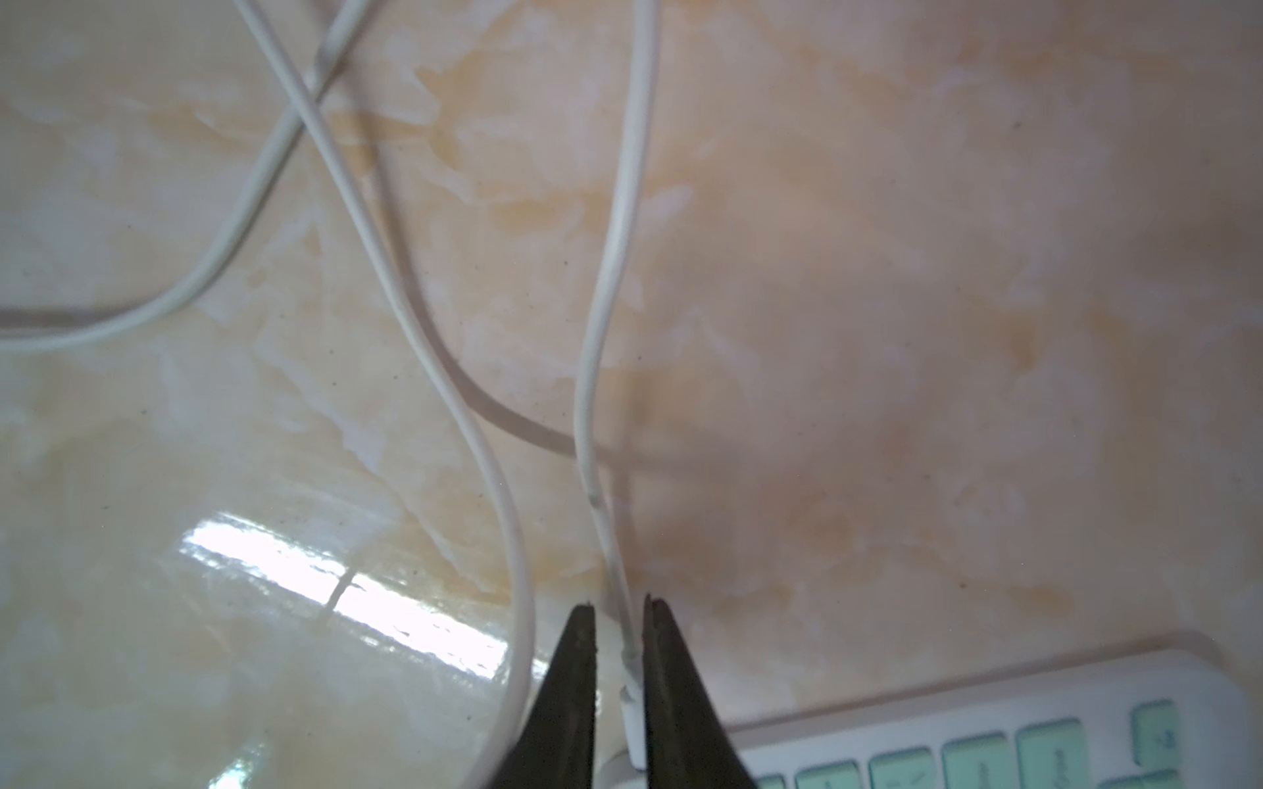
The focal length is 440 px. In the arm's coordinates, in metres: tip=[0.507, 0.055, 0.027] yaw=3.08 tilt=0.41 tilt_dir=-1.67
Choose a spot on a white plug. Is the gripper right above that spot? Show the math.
White plug: pixel (632, 710)
Going straight down, the gripper lands at: (618, 606)
Error right in the image ≈ 0.004 m
Error up in the image ≈ -0.025 m
Image right, in the arm's axes = (cos(yaw), sin(yaw)) = (cos(3.08), sin(3.08)) = (-0.998, 0.062)
Image up, in the arm's axes = (-sin(yaw), cos(yaw)) = (-0.062, -0.998)
Move = error right × image right + error up × image up = 0.004 × (-0.998, 0.062) + (-0.025) × (-0.062, -0.998) = (-0.002, 0.025) m
Target = tip + move = (0.507, 0.055) + (-0.002, 0.025) = (0.505, 0.080) m
Length of the move = √((-0.002)² + 0.025²) = 0.025 m
Lined up (within 0.02 m)? 0.025 ≥ 0.02, so no
